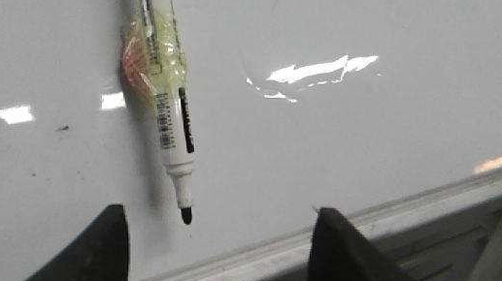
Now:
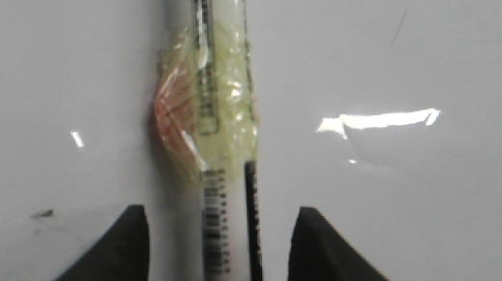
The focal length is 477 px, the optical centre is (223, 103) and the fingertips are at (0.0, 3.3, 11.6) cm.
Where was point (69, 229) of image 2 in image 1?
[79, 135]
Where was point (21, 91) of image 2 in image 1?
[39, 57]
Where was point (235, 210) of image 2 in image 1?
[175, 114]
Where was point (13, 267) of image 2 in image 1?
[49, 159]
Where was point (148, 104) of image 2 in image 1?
[118, 60]
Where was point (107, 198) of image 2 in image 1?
[100, 117]
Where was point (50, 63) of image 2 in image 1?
[54, 39]
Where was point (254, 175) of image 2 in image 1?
[185, 95]
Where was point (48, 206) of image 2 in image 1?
[65, 124]
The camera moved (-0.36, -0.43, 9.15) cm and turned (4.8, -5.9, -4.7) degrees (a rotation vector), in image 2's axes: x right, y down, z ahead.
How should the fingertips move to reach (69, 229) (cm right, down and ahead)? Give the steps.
Same point in image 1: (79, 135)
Lens distortion: small
Without the rotation = (79, 135) rotated by (-4.8, 5.9, 4.7) degrees = (127, 164)
Parallax in y = 164 - 229 = -65 px
Pixels from centre = 164 - 103 = 61 px
Depth = (focal length · move down - pixels from centre · move ahead) / parallax = (477 · (-0.43) - 61 · 9.15) / (-65) = (-205.11 - 558.15) / (-65) = -763.26 / (-65) = 11.7 cm
Right of the camera = (x - centre x) · depth / focal length = (69 - 223) · 11.7 / 477 = -3.8 cm
Down from the camera = (y - centre y) · depth / focal length = (229 - 103) · 11.7 / 477 = 3.1 cm
Offset = (right, down, depth) - fingertips = (-3.8, 3.1, 11.7) - (0.0, 3.3, 11.6) = (-3.8, -0.2, 0.1) cm
Is that point where the fingertips would close? maybe
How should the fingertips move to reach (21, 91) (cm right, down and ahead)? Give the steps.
Same point in image 1: (39, 57)
Lens distortion: small
Without the rotation = (39, 57) rotated by (-4.8, 5.9, 4.7) degrees = (97, 86)
Parallax in x = 97 - 21 = 76 px
Pixels from centre = 97 - 223 = -126 px
Depth = (focal length · move right - pixels from centre · move ahead) / parallax = (477 · (-0.36) - (-126) · 9.15) / 76 = (-171.72 - (-1152.9)) / 76 = 981.18 / 76 = 12.9 cm
Right of the camera = (x - centre x) · depth / focal length = (21 - 223) · 12.9 / 477 = -5.5 cm
Down from the camera = (y - centre y) · depth / focal length = (91 - 103) · 12.9 / 477 = -0.3 cm
Offset = (right, down, depth) - fingertips = (-5.5, -0.3, 12.9) - (0.0, 3.3, 11.6) = (-5.5, -3.6, 1.3) cm
Is that point where the fingertips would close? no
